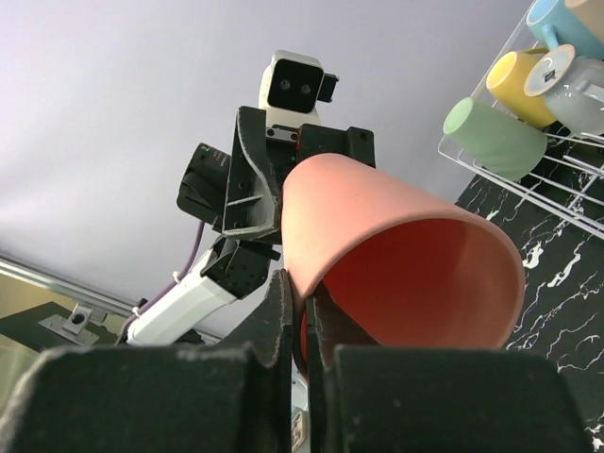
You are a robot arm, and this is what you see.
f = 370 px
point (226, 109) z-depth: 685 mm
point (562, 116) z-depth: 458 mm
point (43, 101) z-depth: 664 mm
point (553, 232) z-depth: 485 mm
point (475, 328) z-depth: 145 mm
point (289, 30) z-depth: 635 mm
